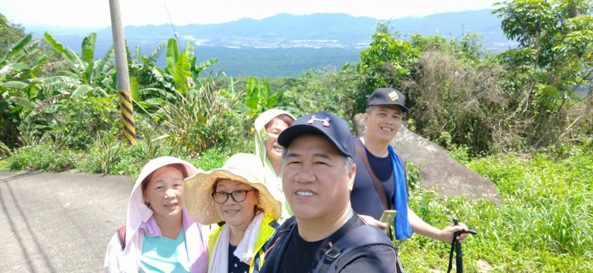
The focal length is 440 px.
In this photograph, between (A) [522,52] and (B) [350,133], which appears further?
(A) [522,52]

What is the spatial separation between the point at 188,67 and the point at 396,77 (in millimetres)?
5188

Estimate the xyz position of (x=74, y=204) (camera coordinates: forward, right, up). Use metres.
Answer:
(6.29, -3.19, -0.98)

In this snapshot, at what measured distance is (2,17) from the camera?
28328 mm

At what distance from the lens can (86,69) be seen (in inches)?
514

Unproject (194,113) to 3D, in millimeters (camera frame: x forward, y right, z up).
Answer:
(7832, -1829, 409)

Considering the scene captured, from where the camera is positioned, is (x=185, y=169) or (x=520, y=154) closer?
(x=185, y=169)

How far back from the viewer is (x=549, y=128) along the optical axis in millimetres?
8539

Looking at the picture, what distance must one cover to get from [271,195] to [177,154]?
17.9 ft

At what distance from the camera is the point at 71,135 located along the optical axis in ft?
31.5

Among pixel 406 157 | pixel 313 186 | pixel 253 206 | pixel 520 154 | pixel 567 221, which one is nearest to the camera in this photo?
pixel 313 186

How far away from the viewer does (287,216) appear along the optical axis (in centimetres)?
255

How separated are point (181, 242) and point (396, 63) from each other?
733cm

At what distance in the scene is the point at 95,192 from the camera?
6.72 m

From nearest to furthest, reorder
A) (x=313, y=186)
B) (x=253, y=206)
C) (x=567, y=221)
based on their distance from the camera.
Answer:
(x=313, y=186)
(x=253, y=206)
(x=567, y=221)

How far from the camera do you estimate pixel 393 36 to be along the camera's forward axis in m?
9.84

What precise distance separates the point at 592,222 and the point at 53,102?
40.1 ft

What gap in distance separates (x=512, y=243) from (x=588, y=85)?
580cm

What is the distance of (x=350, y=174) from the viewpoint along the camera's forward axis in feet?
5.00

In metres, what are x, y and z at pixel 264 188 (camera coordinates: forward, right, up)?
(2.22, -0.16, -0.26)

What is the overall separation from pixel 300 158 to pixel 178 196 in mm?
1293

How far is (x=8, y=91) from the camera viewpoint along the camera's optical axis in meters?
11.9

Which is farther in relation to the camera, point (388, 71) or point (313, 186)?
point (388, 71)
